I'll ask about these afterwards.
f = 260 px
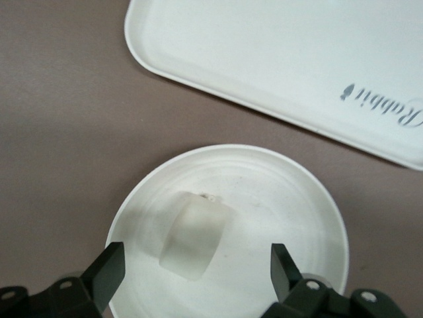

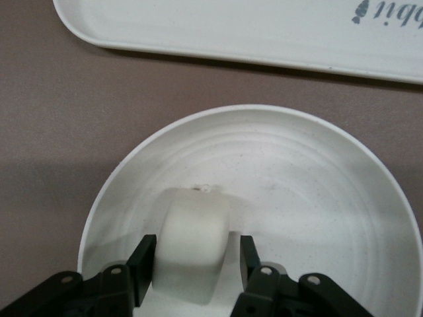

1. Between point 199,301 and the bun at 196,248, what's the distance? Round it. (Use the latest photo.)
3 centimeters
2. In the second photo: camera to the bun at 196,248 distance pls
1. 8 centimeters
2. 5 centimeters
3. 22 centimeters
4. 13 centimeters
4. 13 centimeters
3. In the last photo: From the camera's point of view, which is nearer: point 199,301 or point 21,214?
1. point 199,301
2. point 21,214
1. point 199,301
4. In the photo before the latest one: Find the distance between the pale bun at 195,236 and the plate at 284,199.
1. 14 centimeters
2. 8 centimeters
2. 8 centimeters
